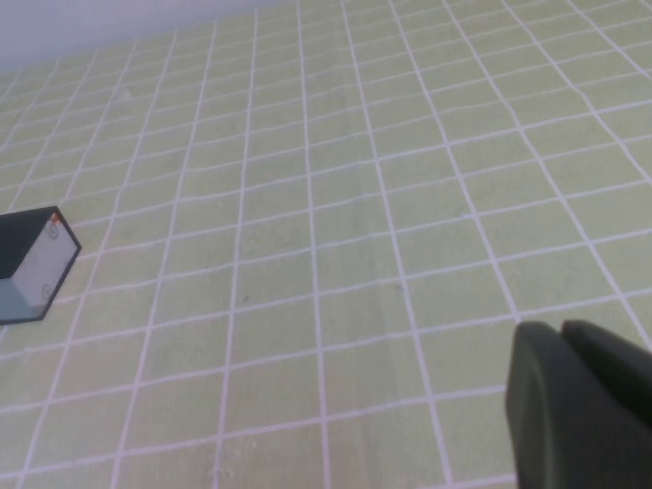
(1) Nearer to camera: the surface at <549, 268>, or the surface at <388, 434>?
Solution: surface at <388, 434>
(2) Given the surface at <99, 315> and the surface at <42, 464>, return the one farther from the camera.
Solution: surface at <99, 315>
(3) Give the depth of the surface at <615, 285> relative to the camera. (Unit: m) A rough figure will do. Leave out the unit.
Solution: 0.31
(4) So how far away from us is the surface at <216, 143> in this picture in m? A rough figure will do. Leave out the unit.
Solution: 0.50
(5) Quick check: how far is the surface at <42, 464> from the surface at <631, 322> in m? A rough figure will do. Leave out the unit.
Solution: 0.28
